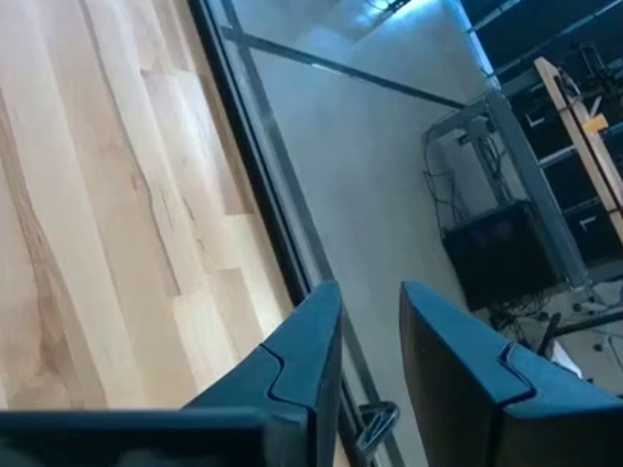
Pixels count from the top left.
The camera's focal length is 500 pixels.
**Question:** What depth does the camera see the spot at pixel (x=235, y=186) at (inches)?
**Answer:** The spot at pixel (x=235, y=186) sits about 21.1 inches away.

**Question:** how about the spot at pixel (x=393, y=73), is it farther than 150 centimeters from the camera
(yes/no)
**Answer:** yes

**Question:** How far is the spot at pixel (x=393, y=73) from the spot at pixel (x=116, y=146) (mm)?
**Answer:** My estimate is 3061 millimeters.

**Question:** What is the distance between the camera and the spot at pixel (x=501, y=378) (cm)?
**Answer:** Around 6.5 centimeters.

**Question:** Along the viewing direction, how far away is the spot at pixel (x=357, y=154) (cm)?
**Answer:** Approximately 251.2 centimeters.

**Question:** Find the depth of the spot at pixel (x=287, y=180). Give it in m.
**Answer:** The spot at pixel (x=287, y=180) sits about 2.029 meters away.

